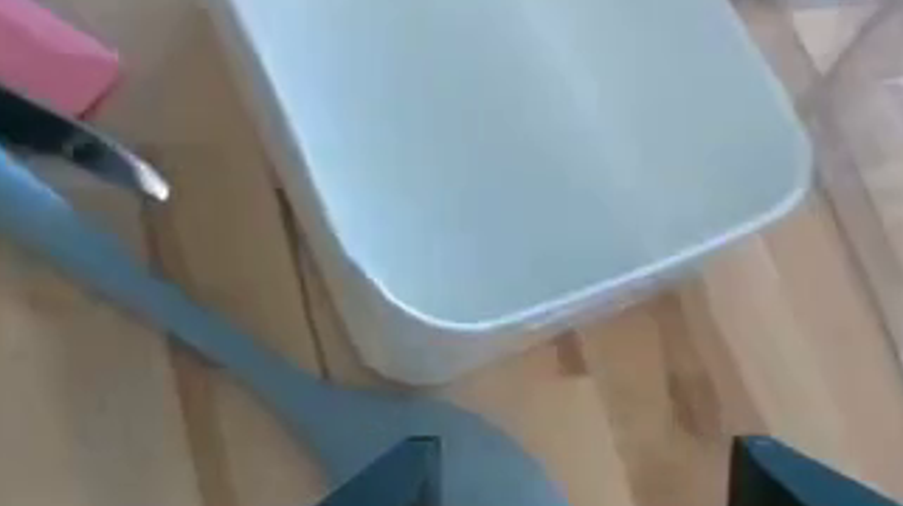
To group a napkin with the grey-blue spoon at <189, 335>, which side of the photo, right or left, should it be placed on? Left
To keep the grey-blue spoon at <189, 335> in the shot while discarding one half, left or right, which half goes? Right
